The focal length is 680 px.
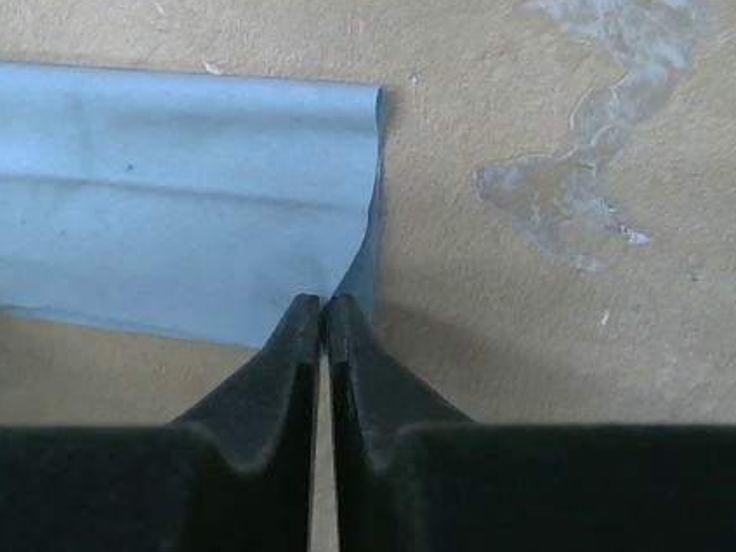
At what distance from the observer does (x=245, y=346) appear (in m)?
0.173

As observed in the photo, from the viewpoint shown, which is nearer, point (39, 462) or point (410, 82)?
point (39, 462)

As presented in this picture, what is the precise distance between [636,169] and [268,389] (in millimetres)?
93

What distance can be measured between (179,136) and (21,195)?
4.8cm

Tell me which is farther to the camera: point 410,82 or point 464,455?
point 410,82

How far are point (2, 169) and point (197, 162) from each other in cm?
5.4

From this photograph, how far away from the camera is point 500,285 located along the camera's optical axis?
0.156m

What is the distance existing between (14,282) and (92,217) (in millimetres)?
32

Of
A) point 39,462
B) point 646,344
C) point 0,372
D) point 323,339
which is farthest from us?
point 0,372

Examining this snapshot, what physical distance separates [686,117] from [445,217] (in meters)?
0.053

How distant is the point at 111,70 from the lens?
0.155 m

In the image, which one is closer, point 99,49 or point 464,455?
point 464,455

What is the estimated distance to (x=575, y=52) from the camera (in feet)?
0.451

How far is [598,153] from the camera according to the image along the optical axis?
143mm

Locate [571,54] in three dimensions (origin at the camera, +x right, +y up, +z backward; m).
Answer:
(0.041, 0.045, -0.138)

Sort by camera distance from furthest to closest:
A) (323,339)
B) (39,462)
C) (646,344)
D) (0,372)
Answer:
(0,372)
(646,344)
(323,339)
(39,462)

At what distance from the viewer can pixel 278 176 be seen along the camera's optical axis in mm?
156

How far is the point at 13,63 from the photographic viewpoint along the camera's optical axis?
0.524 feet

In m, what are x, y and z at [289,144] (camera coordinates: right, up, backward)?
(-0.018, 0.030, -0.153)

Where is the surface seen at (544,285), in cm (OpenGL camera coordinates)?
(3.9, -0.2, -15.4)

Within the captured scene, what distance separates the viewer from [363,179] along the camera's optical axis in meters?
0.153

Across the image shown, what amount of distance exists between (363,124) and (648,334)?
7.8 centimetres

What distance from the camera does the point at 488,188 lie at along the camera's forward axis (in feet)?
0.491
